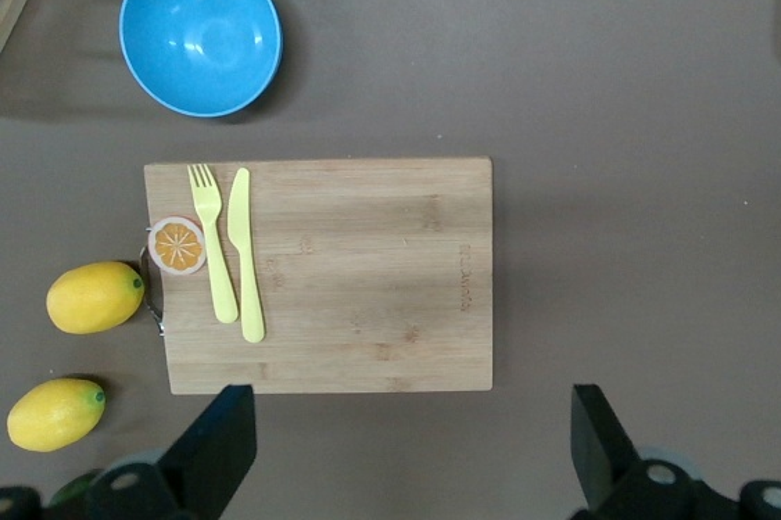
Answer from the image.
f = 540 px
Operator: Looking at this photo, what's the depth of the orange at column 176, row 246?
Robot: Around 0.515 meters
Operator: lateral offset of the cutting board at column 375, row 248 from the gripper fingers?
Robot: Left by 0.061 meters
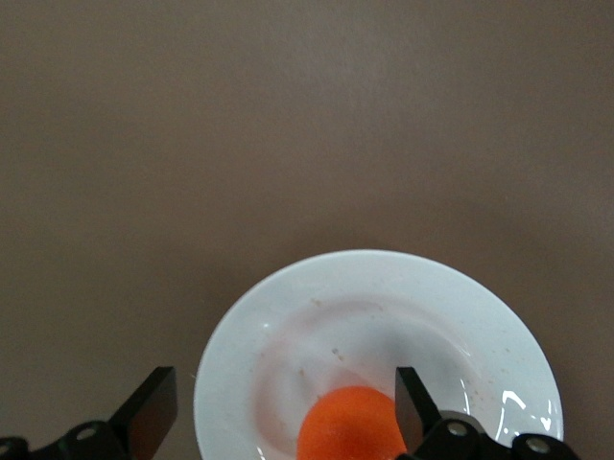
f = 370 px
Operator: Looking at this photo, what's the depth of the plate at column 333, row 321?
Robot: Around 0.243 meters
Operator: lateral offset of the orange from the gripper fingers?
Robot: Right by 0.033 meters
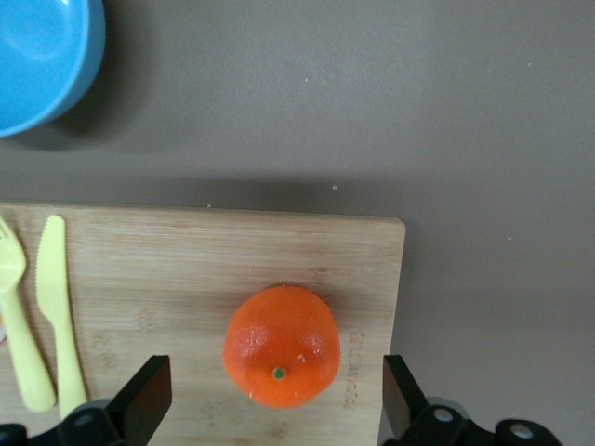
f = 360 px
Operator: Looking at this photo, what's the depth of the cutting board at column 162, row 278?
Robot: Around 0.251 meters
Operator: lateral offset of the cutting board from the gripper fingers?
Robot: Left by 0.086 meters
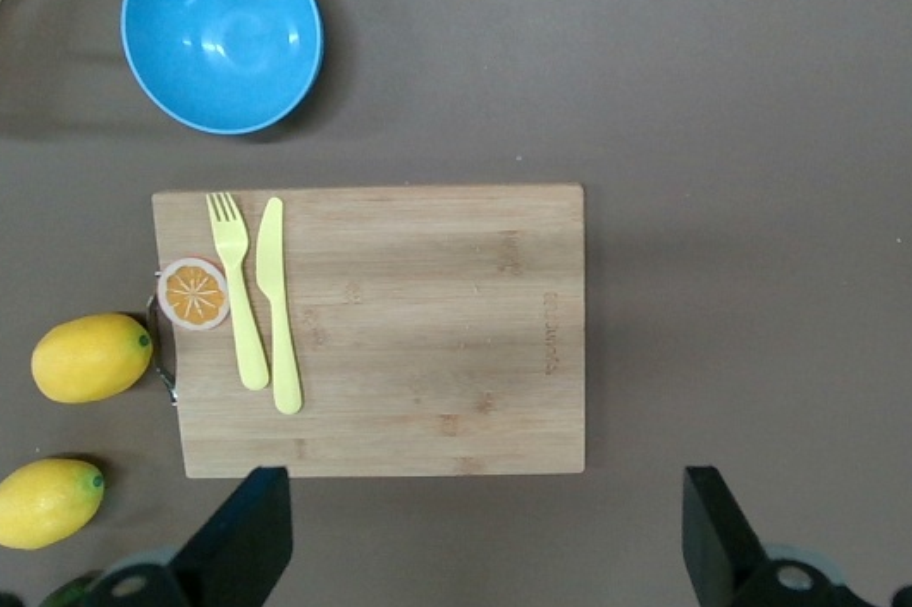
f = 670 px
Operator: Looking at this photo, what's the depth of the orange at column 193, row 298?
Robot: Around 0.515 meters
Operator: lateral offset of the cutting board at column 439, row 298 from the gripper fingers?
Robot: Left by 0.061 meters
